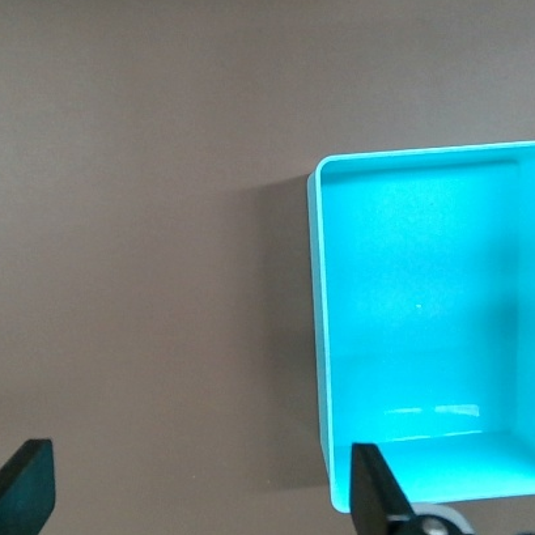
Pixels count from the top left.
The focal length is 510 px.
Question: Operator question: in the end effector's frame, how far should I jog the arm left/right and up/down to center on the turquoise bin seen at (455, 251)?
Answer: right: 24.0 centimeters, up: 3.6 centimeters

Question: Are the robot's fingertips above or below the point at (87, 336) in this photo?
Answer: below

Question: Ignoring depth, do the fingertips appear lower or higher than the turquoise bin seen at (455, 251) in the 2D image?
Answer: lower

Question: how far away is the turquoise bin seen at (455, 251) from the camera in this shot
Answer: 52.8 centimeters

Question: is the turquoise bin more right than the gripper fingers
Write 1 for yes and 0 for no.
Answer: 1

